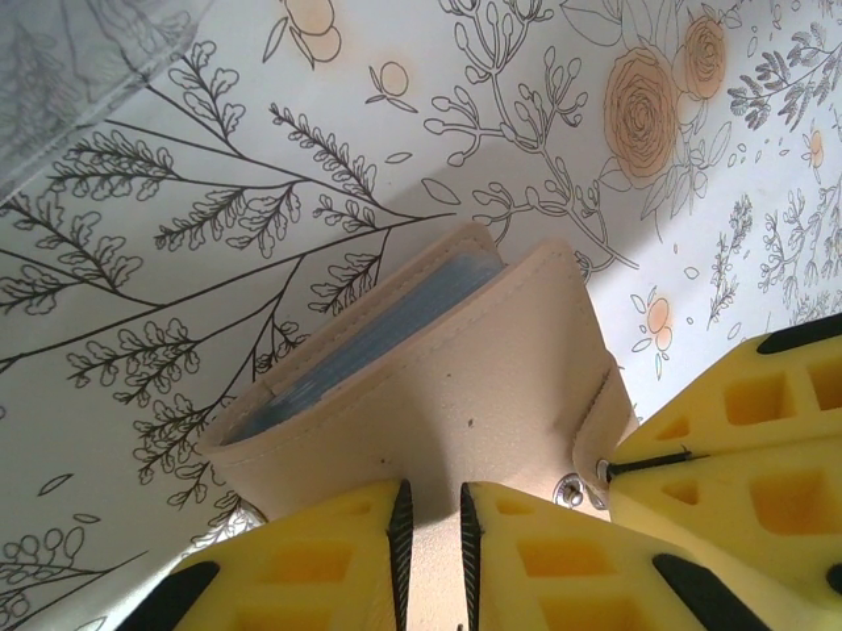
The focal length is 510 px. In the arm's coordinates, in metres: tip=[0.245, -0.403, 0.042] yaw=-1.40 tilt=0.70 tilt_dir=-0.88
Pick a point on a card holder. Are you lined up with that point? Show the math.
Card holder: pixel (480, 375)
Going straight down, the gripper lands at: (434, 503)
Error right in the picture ≈ 0.007 m
Error up in the picture ≈ 0.024 m
Picture right, in the arm's axes = (cos(yaw), sin(yaw)) = (cos(-1.40), sin(-1.40)) = (0.170, -0.985)
Picture up, in the arm's axes = (-sin(yaw), cos(yaw)) = (0.985, 0.170)
Move = error right × picture right + error up × picture up = 0.007 × (0.170, -0.985) + 0.024 × (0.985, 0.170) = (0.025, -0.003) m
New position = tip + move = (0.245, -0.403) + (0.025, -0.003) = (0.270, -0.406) m
Length of the move = √(0.025² + (-0.003)²) = 0.025 m
Lined up (within 0.02 m)? 0.025 ≥ 0.02, so no
